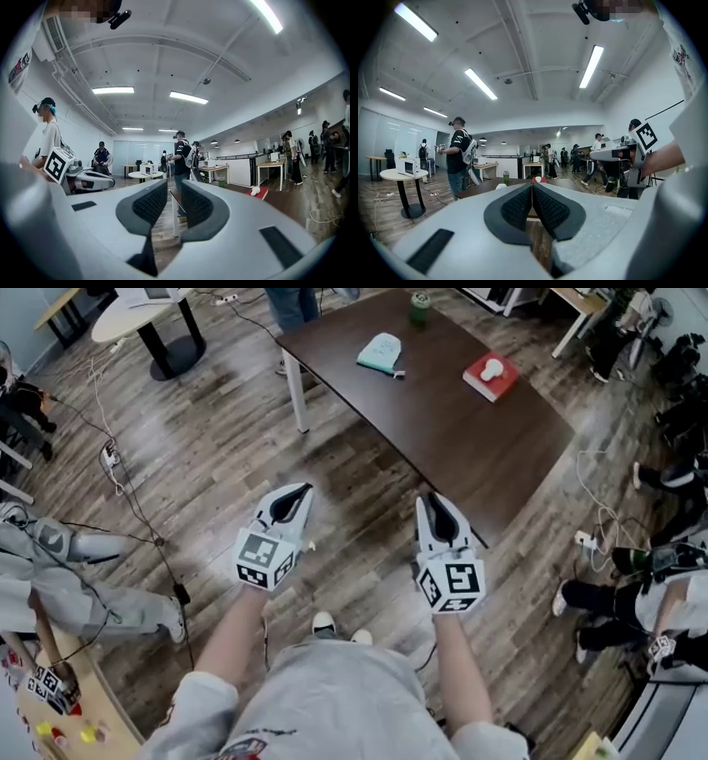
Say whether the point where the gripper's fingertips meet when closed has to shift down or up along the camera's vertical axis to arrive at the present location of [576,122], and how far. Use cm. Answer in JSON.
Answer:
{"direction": "up", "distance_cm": 78.0}

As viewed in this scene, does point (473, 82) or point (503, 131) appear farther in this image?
point (503, 131)

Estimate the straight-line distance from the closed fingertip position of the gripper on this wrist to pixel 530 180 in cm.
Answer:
119.1

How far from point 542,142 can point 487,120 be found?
3.903 meters

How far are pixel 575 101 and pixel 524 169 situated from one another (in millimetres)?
3622

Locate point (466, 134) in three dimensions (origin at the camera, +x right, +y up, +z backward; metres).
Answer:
(-1.084, 0.101, -1.143)

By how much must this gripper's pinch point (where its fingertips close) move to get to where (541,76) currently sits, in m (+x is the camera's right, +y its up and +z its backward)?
(0.282, 2.213, -2.228)

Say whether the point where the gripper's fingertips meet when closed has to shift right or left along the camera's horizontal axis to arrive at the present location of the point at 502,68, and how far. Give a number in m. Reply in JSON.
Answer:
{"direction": "left", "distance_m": 0.972}

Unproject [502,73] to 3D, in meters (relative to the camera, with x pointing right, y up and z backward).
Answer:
(-1.031, 2.296, -2.287)

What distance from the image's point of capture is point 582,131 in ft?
16.631

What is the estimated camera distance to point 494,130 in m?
3.624

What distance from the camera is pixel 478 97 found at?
327.2 cm

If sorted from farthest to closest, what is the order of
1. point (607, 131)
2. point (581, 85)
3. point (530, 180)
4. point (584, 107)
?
1. point (584, 107)
2. point (607, 131)
3. point (581, 85)
4. point (530, 180)

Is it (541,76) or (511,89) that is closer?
(541,76)

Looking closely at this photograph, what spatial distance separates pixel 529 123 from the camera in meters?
3.367

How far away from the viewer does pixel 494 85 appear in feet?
8.897

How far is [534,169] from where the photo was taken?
500.3 centimetres

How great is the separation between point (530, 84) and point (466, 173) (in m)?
3.116

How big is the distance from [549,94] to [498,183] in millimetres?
3605

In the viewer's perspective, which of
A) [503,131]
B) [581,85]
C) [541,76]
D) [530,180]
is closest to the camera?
[530,180]

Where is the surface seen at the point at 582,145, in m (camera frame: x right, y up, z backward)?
(3.327, -0.289, -5.118)

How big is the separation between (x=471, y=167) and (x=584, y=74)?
10.061ft

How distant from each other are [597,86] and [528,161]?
4552 mm

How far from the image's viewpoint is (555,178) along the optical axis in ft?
11.892

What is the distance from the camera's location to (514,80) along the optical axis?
256.5 centimetres

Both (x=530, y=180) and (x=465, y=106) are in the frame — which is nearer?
(x=530, y=180)

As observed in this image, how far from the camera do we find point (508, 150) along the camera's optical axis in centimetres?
618.7
